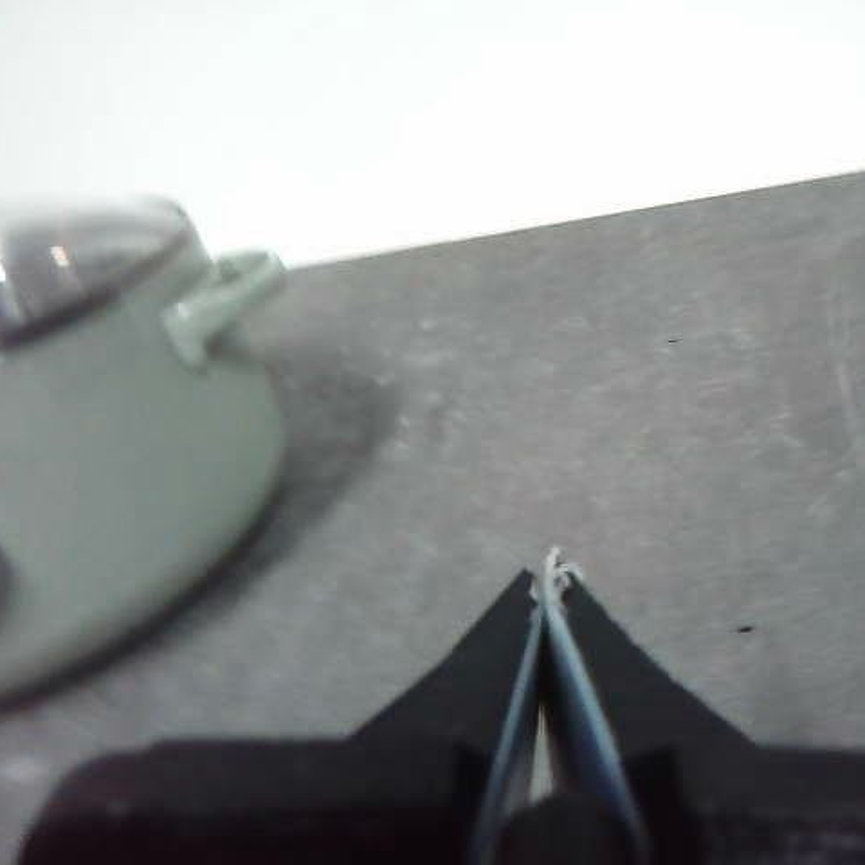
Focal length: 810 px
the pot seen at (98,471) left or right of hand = left
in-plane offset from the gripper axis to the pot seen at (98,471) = left 16.7 centimetres, then down 5.1 centimetres
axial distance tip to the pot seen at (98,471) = 16.0 centimetres
